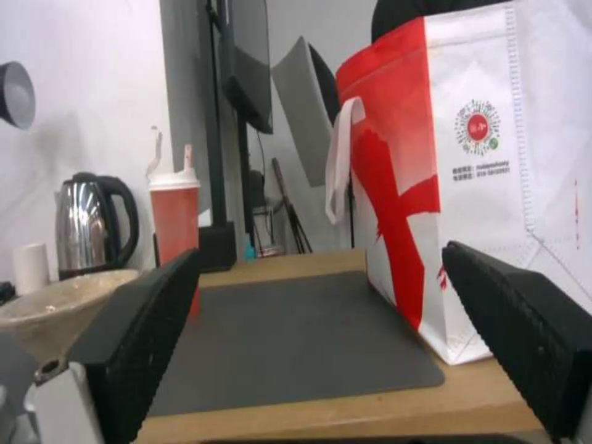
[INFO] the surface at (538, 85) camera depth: 12 inches.
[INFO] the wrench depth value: Not in this picture.
